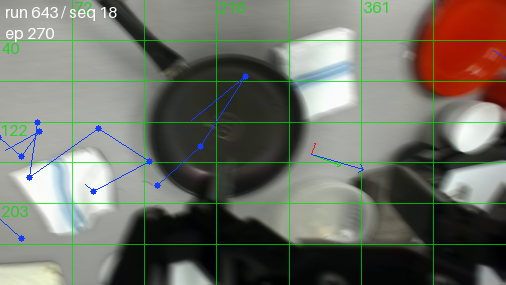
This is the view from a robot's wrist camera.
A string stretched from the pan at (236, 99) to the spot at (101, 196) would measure 360 millimeters.
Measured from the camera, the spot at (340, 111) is 653 millimeters away.
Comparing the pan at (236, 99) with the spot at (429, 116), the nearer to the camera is the pan at (236, 99).
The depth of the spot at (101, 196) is 628 millimeters.
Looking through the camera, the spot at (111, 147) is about 583 millimeters away.
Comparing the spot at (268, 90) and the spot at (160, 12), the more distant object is the spot at (268, 90).
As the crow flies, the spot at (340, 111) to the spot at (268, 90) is 188 millimeters.
